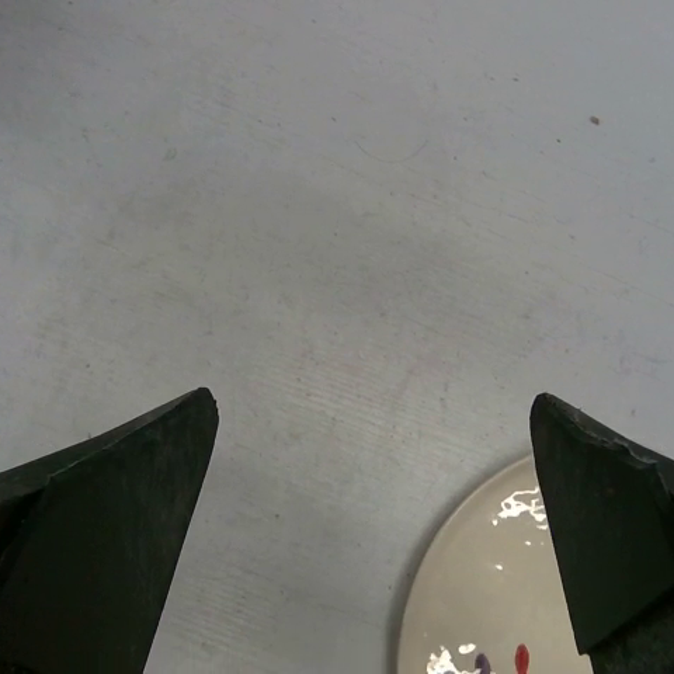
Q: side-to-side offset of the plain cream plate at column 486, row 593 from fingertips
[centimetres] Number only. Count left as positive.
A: -5.2
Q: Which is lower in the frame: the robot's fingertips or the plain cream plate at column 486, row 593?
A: the plain cream plate at column 486, row 593
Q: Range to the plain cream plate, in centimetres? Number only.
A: 27.4
